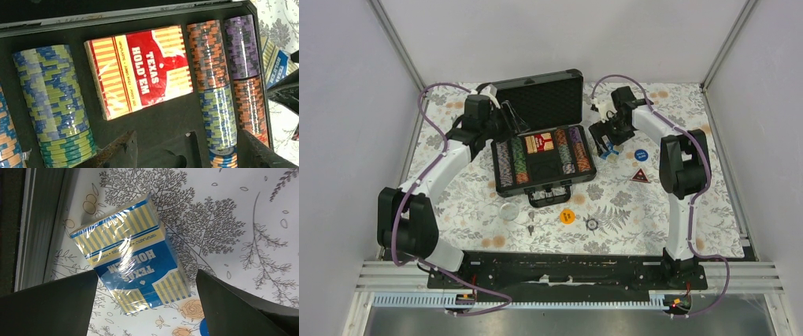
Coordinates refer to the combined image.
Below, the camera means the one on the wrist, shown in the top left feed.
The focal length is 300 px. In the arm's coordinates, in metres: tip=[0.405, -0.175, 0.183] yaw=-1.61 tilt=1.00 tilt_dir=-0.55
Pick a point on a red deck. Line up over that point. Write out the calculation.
Red deck: at (141, 68)
Spot straight below the gripper: (99, 118)
Gap right in the picture ~ 0.036 m
Gap up in the picture ~ 0.041 m
Picture right, in the arm's axes = (cos(yaw), sin(yaw)) = (cos(-1.61), sin(-1.61)) = (-0.039, -0.999)
Picture up, in the arm's axes = (-sin(yaw), cos(yaw)) = (0.999, -0.039)
Move = gap right * picture right + gap up * picture up = 0.036 * (-0.039, -0.999) + 0.041 * (0.999, -0.039) = (0.040, -0.038) m
New position = tip + move = (0.405, -0.175) + (0.040, -0.038) = (0.445, -0.213) m
Distance to move = sqrt(0.040**2 + (-0.038)**2) = 0.055 m
Lined up to begin with (within 0.02 m)? 0.055 >= 0.02, so no
